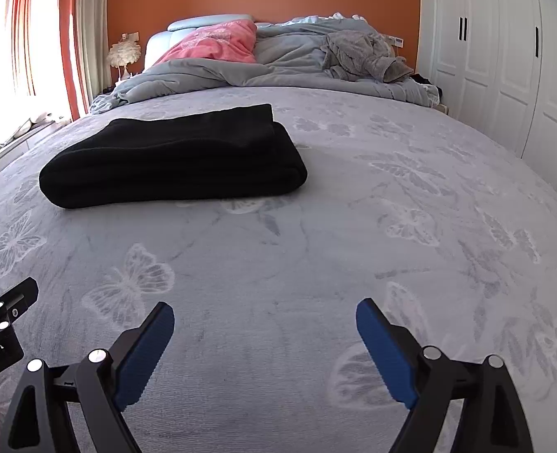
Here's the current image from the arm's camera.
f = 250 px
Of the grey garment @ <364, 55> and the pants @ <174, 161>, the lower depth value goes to the pants.
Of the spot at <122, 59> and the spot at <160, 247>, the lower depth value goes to the spot at <160, 247>.
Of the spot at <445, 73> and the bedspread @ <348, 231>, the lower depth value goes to the bedspread @ <348, 231>.
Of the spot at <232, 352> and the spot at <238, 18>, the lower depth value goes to the spot at <232, 352>.
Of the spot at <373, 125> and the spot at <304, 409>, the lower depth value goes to the spot at <304, 409>.
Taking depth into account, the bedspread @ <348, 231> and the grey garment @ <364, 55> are 1.23 m apart.
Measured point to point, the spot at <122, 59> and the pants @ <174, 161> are 2.08 m apart.
